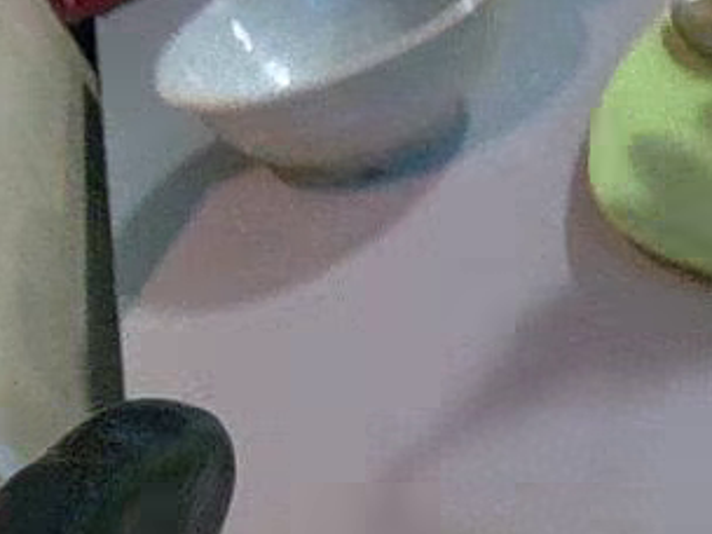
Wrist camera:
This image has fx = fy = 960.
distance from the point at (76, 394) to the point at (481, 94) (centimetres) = 21.3
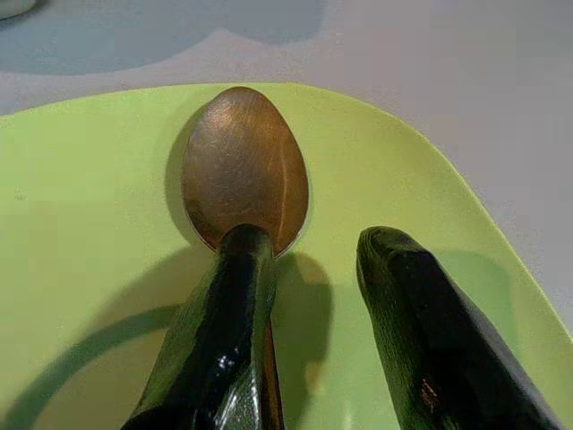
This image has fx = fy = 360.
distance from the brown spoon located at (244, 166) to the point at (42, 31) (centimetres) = 9.2
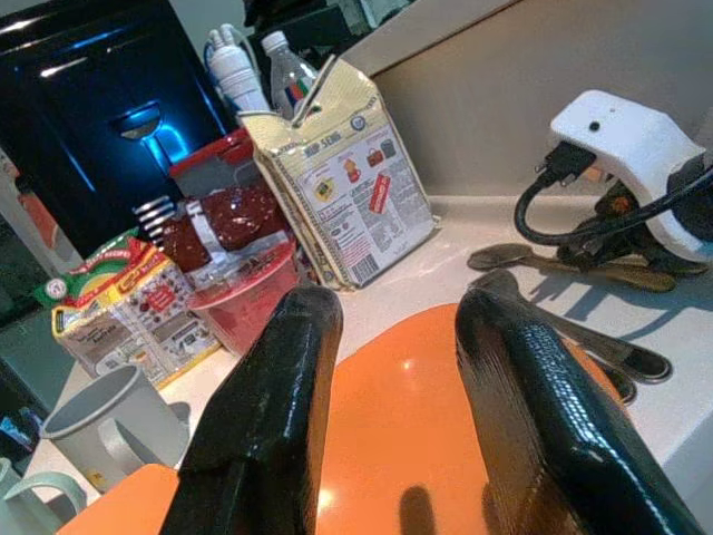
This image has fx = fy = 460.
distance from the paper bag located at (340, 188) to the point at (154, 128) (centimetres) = 30.4
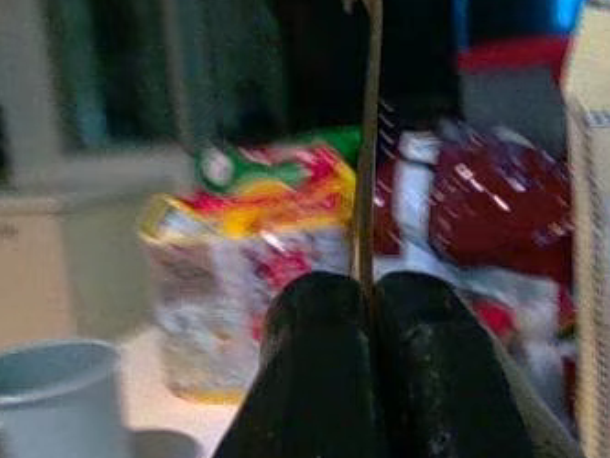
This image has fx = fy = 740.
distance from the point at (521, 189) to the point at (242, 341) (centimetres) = 19.3
